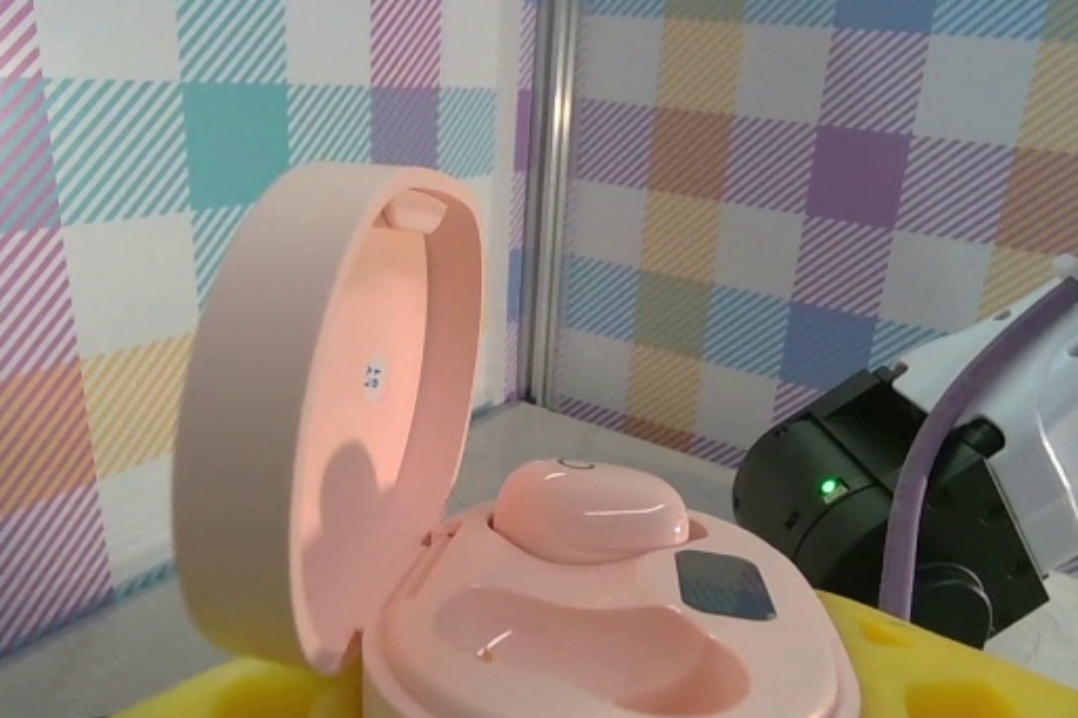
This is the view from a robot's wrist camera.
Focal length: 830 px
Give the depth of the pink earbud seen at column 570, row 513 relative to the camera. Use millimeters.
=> 81 mm.
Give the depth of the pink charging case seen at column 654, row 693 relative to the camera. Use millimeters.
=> 60 mm.
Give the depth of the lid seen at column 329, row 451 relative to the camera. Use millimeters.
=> 78 mm.
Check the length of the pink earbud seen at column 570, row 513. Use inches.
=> 0.8 in.
